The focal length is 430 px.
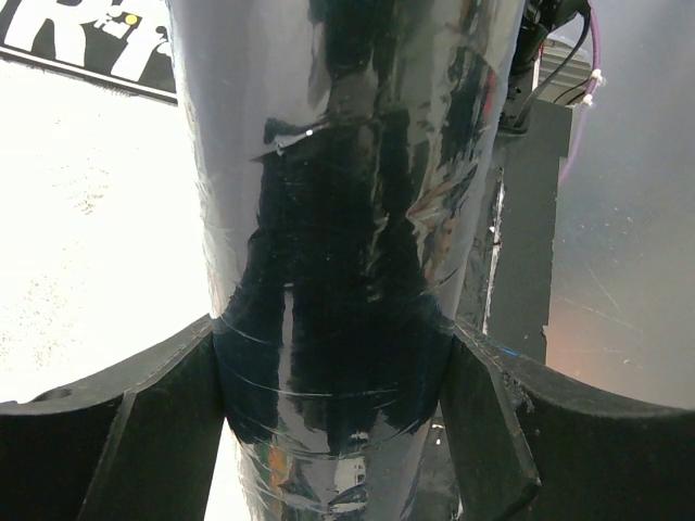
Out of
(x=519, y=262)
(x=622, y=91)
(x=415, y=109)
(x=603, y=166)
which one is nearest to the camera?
(x=415, y=109)

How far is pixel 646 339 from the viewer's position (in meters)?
0.375

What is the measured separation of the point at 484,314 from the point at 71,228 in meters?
0.376

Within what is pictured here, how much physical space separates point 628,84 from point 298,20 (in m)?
0.550

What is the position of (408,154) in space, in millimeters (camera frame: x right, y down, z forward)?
(12, -19, 73)

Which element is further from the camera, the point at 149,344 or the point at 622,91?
the point at 622,91

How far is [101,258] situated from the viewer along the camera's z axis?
1.218 ft

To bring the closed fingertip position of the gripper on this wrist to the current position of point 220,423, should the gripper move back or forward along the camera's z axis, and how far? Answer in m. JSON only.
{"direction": "back", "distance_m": 0.022}

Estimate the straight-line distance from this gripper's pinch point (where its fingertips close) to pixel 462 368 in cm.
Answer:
5.1

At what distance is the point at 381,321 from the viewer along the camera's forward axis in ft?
0.291

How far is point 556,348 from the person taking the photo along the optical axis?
14.45 inches

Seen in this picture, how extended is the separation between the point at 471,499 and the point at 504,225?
33.6 cm

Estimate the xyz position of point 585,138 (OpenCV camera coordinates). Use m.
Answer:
(0.259, -0.132, 0.442)

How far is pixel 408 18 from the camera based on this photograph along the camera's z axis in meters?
0.062

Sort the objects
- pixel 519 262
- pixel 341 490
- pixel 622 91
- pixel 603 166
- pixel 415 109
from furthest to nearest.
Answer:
pixel 622 91
pixel 603 166
pixel 519 262
pixel 341 490
pixel 415 109

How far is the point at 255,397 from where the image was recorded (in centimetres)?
10.3

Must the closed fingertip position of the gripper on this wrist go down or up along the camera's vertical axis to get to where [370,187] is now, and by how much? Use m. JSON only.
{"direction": "up", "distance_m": 0.031}

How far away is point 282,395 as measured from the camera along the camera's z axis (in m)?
0.098

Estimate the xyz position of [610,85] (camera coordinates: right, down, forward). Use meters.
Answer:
(0.303, -0.200, 0.468)

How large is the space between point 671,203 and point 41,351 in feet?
1.959

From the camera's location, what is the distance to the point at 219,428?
12.7 centimetres

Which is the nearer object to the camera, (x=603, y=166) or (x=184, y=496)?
(x=184, y=496)

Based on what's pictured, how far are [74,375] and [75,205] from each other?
6.03 inches

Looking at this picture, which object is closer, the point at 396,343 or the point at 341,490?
the point at 396,343

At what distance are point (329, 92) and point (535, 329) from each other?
0.362 m

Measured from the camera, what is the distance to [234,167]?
0.076 metres

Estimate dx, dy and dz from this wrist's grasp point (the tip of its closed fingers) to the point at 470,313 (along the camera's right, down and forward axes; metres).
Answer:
(0.117, 0.025, 0.224)
